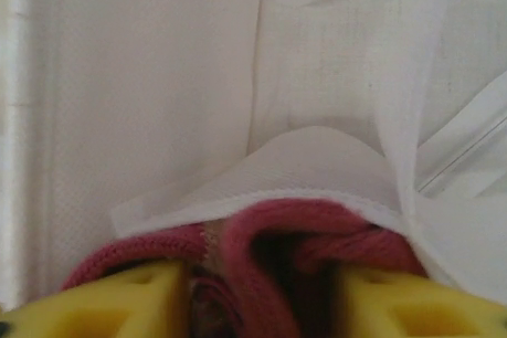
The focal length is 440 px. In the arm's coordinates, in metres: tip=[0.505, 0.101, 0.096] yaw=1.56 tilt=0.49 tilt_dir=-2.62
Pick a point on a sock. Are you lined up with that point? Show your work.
Sock: pixel (274, 268)
Going straight down, the gripper lands at: (260, 277)
Error right in the image ≈ 0.004 m
Error up in the image ≈ 0.004 m
Image right, in the arm's axes = (cos(yaw), sin(yaw)) = (cos(1.56), sin(1.56)) = (0.011, 1.000)
Image up, in the arm's axes = (-sin(yaw), cos(yaw)) = (-1.000, 0.011)
Move = error right · image right + error up · image up = 0.004 · (0.011, 1.000) + 0.004 · (-1.000, 0.011) = (-0.004, 0.004) m
New position = tip + move = (0.505, 0.101) + (-0.004, 0.004) = (0.501, 0.105) m
Distance to move = √((-0.004)² + 0.004²) = 0.006 m
Lined up (within 0.02 m)? 0.006 < 0.02, so yes
